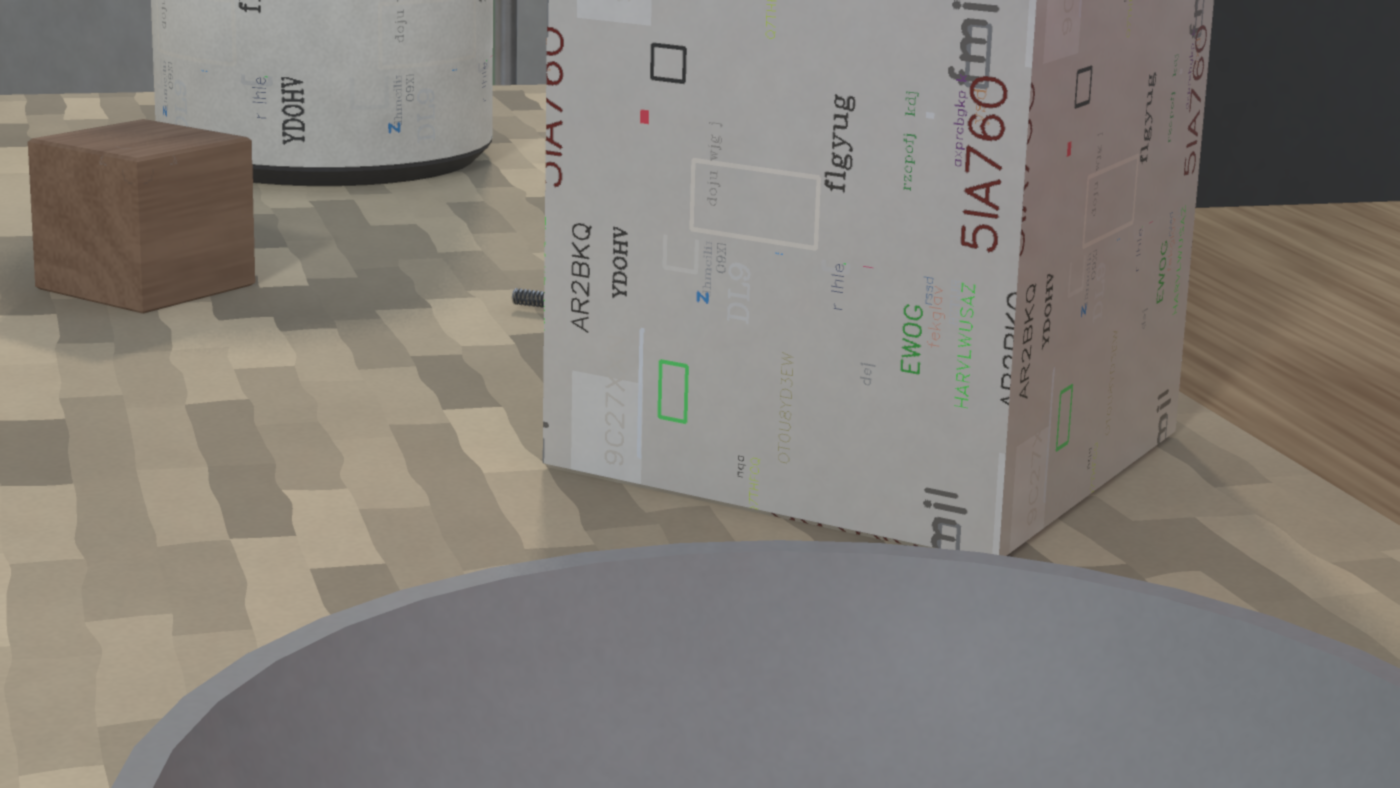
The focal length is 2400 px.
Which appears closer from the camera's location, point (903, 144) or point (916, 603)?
point (916, 603)

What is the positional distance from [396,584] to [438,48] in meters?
0.240

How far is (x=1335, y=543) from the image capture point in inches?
12.26

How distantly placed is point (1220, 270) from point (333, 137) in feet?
0.601

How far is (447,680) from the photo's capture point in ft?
0.694

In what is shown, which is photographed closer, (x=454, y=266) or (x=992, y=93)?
(x=992, y=93)

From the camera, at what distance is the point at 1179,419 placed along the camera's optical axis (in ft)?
1.189

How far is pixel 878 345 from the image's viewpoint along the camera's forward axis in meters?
0.300

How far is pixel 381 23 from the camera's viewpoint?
0.497 meters

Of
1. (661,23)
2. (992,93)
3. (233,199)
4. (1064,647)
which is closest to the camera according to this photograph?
(1064,647)

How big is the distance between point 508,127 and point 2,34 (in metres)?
3.312

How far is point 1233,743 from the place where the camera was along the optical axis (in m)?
0.209

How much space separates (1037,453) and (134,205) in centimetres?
17.0

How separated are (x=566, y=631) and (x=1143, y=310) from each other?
0.454ft

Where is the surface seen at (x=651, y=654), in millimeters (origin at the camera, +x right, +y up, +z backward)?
(-4, -24, -222)

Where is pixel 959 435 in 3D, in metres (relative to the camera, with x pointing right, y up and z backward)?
(0.032, -0.005, -0.298)

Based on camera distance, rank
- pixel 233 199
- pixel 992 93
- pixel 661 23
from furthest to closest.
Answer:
pixel 233 199
pixel 661 23
pixel 992 93

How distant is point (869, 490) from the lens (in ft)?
1.004

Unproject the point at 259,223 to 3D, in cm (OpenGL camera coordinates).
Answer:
(-8.7, 3.4, -47.2)

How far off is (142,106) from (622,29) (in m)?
0.312

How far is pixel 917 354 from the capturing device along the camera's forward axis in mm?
298

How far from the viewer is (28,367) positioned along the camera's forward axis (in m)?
0.372

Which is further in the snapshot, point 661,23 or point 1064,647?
point 661,23
